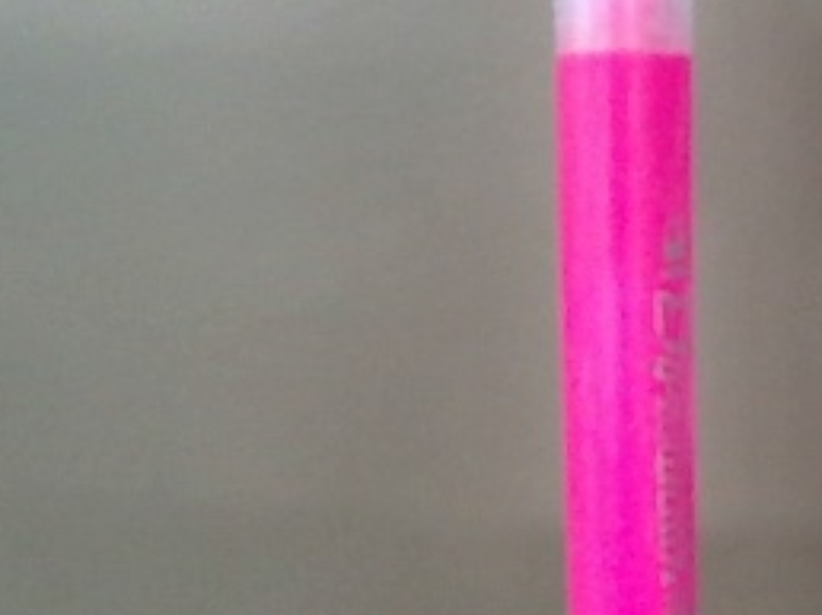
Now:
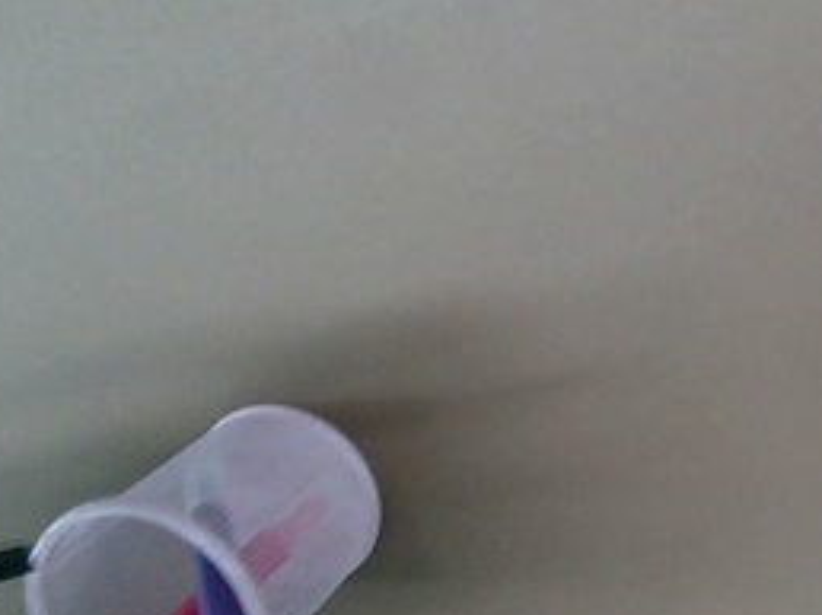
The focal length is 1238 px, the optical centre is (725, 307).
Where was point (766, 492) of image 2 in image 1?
out of view
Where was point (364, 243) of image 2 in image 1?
out of view
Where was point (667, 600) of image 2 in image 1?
out of view
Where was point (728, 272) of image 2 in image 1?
out of view
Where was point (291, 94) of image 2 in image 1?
out of view
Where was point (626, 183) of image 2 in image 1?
out of view
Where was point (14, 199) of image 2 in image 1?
out of view
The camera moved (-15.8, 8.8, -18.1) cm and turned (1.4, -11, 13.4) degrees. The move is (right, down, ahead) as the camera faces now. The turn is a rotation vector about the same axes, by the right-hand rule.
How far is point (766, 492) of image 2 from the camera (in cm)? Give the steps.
Same point in image 1: out of view, so can't triangulate
Depth by eye: about 46.4 cm
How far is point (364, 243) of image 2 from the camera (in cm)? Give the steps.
Same point in image 1: out of view, so can't triangulate
Depth by eye: about 46.6 cm
